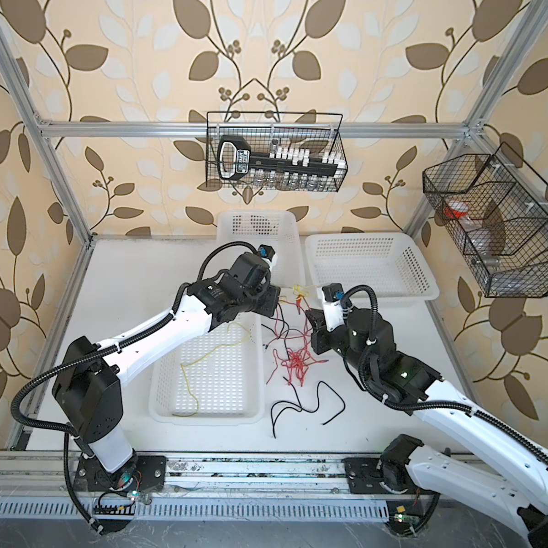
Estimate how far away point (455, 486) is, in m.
0.553
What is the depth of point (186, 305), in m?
0.552
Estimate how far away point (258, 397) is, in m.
0.774
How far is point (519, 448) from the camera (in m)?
0.441
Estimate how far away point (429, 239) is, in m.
1.151
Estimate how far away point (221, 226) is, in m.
1.119
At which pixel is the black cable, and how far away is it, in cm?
(299, 404), 84.9 cm
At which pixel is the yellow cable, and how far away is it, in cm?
(240, 342), 94.9 cm
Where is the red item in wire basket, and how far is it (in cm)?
(458, 214), 82.7 cm
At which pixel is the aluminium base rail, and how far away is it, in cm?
(294, 476), 76.3 cm
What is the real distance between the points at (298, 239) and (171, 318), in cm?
66.8
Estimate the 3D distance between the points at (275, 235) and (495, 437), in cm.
85.3
